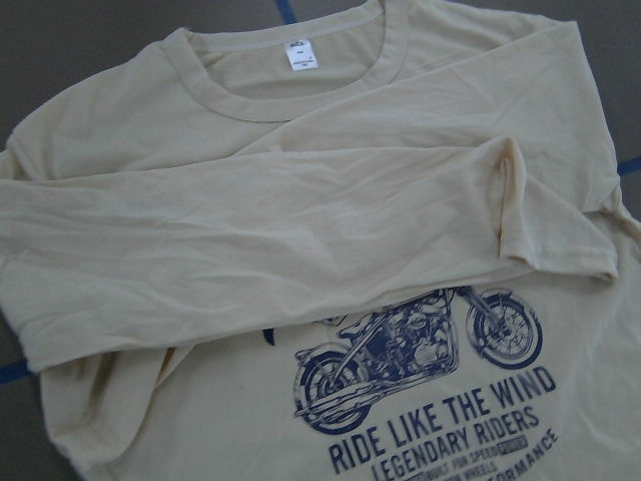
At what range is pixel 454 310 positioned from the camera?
31.3 centimetres

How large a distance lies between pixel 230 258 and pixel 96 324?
0.090 metres

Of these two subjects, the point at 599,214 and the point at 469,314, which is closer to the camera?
the point at 469,314

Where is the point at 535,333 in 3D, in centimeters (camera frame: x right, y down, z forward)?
(14.4, 6.1, 31.4)

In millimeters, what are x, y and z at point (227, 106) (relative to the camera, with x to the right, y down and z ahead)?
(-67, -98, 334)

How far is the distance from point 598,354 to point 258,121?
28.4cm

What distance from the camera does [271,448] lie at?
274 mm

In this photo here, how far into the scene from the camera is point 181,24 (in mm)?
348

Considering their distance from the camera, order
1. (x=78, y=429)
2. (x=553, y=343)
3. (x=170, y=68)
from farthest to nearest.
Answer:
(x=170, y=68) → (x=553, y=343) → (x=78, y=429)

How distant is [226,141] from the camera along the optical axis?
1.075 ft

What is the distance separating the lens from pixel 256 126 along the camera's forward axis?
1.094ft

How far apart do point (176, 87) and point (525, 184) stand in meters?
0.259

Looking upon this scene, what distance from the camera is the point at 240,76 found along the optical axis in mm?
342

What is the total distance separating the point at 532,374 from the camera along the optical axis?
30.5 centimetres

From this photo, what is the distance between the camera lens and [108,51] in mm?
335

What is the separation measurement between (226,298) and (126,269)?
0.218 ft

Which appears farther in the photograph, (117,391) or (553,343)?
(553,343)

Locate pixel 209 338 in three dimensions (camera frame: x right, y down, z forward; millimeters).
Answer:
(-69, 59, 291)

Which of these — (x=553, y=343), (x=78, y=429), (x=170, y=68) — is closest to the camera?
(x=78, y=429)

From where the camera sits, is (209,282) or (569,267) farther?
(569,267)

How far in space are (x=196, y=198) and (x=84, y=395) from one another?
138mm

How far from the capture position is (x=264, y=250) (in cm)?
31.0

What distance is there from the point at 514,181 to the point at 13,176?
339 millimetres
